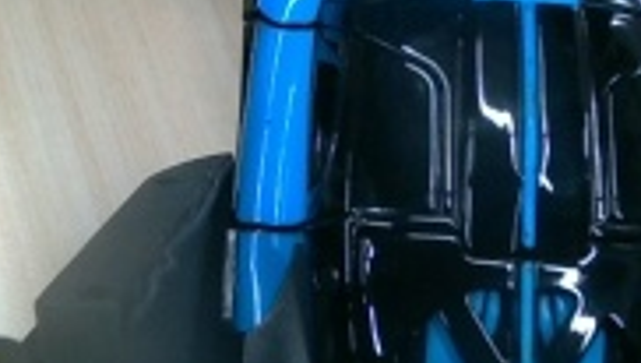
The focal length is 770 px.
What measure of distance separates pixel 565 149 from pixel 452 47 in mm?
15

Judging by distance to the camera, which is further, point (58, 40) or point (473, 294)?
point (58, 40)

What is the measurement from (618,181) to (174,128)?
0.121 m

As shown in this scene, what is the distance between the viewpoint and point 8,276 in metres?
0.171

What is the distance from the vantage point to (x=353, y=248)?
76mm

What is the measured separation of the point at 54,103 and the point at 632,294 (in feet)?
0.477

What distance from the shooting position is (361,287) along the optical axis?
7.6 centimetres

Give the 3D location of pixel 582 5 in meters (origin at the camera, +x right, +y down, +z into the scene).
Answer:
(0.027, -0.018, 0.077)

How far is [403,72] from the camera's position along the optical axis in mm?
77

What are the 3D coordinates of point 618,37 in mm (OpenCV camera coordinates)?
(31, -15, 76)

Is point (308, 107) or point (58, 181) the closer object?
point (308, 107)

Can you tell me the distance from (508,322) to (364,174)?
0.066 ft

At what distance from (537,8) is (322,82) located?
0.023 metres

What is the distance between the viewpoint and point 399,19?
7.9cm

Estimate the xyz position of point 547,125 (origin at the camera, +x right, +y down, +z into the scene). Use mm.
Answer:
(22, -6, 73)

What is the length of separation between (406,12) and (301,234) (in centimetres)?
2.5

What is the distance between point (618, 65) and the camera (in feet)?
0.247

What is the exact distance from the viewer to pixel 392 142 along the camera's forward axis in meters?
0.076

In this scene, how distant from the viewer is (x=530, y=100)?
73mm

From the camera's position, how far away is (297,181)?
0.259 feet
